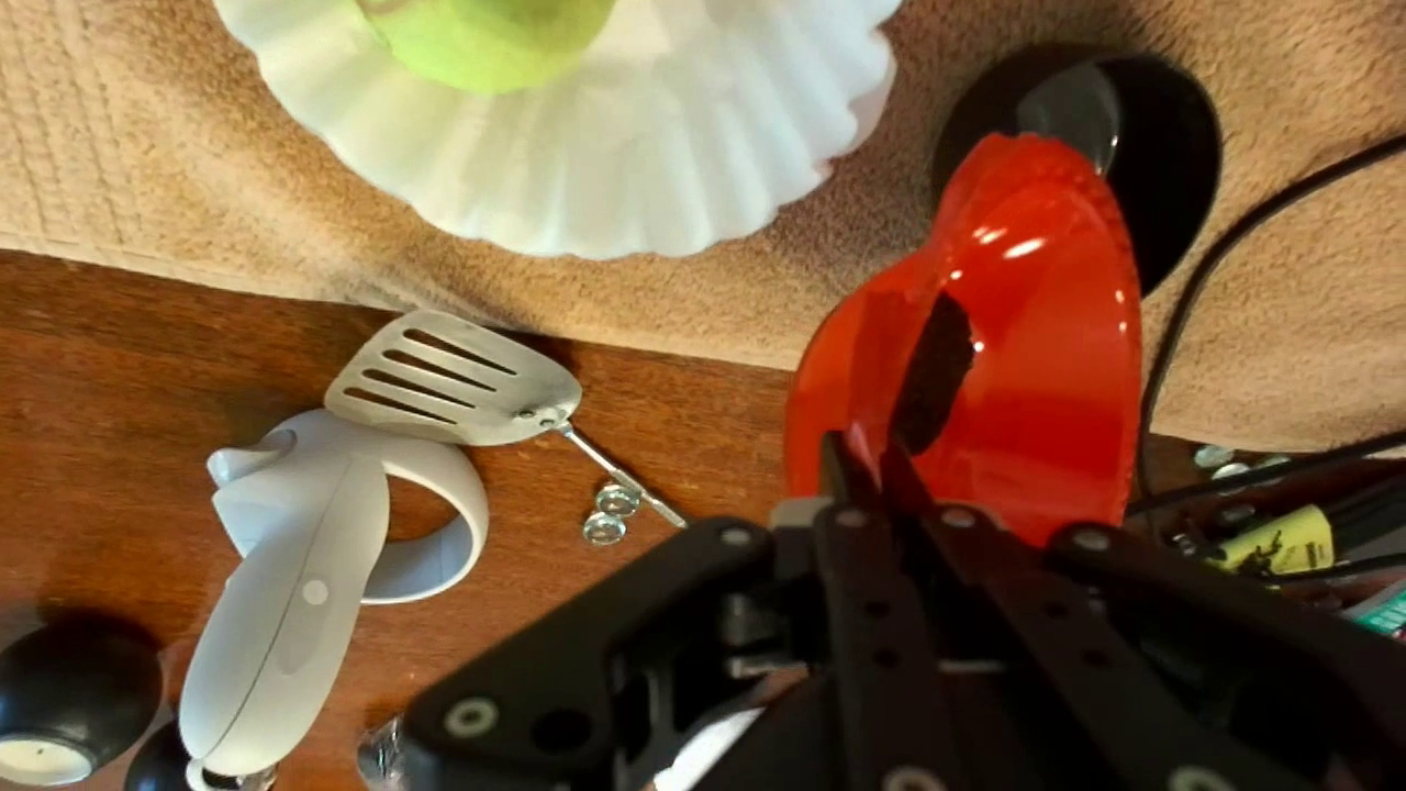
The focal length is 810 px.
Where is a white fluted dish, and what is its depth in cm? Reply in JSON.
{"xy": [646, 157], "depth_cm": 22.2}
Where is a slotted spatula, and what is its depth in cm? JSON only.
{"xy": [442, 382], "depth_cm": 28.0}
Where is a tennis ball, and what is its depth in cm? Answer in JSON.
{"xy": [486, 45], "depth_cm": 17.8}
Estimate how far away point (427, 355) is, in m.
0.265
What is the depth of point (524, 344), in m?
0.301
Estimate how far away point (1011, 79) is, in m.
0.231
